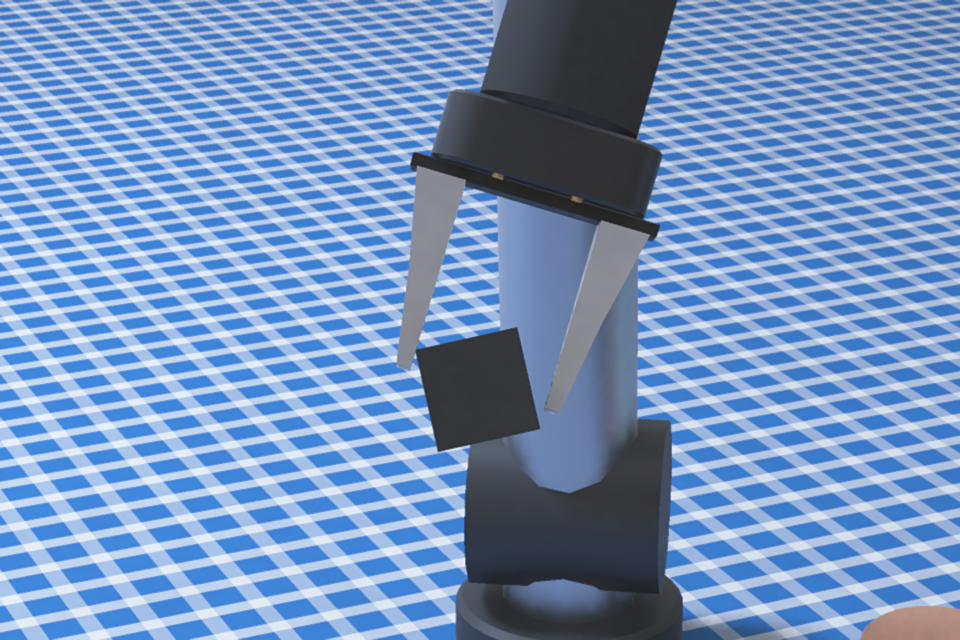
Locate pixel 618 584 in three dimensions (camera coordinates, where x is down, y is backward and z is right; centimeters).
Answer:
(14.9, -159.1, 7.8)

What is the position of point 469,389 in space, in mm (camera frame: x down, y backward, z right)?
(29, -1165, -4)

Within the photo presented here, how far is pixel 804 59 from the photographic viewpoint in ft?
9.38

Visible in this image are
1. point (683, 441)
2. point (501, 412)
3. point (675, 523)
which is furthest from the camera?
point (683, 441)

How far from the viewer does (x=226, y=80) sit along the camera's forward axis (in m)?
2.79

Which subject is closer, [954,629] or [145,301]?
[954,629]

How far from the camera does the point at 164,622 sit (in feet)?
5.52

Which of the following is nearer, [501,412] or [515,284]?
[501,412]

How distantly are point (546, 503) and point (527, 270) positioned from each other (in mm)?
142

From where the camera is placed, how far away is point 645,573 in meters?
1.58

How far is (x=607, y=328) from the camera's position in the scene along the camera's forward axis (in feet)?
5.00

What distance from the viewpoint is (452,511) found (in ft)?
6.00

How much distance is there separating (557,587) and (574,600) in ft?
0.04

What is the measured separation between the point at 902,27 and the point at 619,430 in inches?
59.35

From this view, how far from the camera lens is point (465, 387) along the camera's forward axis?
1.17 meters

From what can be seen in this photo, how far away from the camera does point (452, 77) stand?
9.180 ft

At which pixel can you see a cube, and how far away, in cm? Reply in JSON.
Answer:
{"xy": [477, 389], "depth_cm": 116.5}

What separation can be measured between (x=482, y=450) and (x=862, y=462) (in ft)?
1.34
